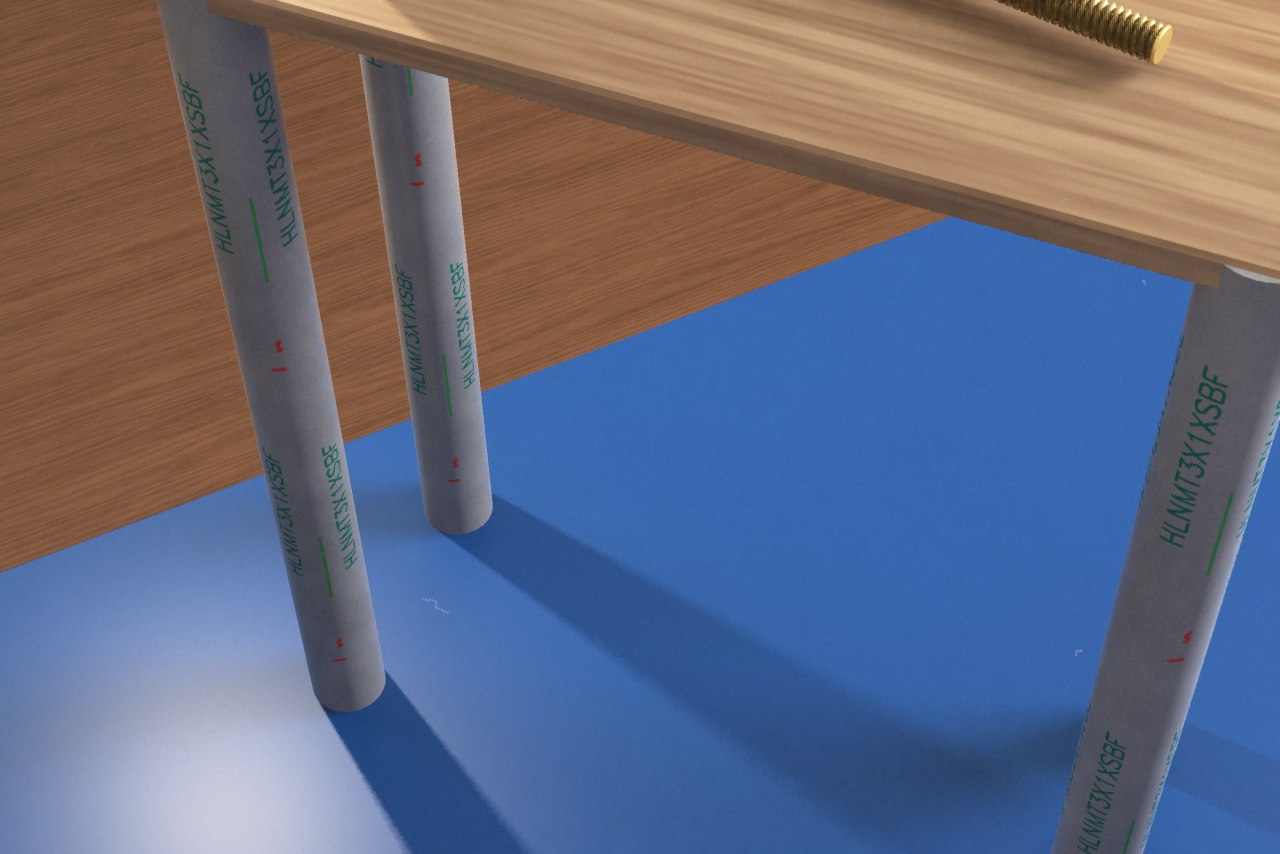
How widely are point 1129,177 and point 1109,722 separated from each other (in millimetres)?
143

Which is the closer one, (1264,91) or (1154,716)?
(1264,91)

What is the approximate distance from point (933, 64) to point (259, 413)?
0.200 m

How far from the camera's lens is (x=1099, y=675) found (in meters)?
0.468

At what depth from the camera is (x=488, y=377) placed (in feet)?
6.165

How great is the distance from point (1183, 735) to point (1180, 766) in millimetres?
11

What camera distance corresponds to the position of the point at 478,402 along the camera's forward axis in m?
0.623

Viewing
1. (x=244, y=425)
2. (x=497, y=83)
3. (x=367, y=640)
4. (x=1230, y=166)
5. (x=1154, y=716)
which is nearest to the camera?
(x=1230, y=166)

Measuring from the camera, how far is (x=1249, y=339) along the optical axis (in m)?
0.375

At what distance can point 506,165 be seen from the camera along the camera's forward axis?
6.770ft

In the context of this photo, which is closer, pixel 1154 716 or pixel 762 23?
pixel 762 23

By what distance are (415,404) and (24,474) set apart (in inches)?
50.42

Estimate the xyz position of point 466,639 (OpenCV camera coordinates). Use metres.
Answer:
(-0.051, 0.063, 0.631)

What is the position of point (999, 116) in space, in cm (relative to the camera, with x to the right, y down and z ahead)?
(6.6, -5.7, 39.3)

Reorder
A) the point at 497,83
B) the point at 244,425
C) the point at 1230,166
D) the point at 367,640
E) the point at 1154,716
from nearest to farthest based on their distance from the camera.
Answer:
the point at 1230,166 → the point at 497,83 → the point at 1154,716 → the point at 367,640 → the point at 244,425

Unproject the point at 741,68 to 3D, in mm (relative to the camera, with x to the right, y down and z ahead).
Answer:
(19, -68, 403)

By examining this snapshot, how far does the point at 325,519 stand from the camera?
0.551 meters

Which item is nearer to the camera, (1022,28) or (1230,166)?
(1230,166)

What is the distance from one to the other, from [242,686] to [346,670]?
4.0cm

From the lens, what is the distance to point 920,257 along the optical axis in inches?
28.93

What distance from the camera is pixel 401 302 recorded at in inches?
23.07

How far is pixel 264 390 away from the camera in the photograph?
51.3cm

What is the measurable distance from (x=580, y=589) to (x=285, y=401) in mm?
154
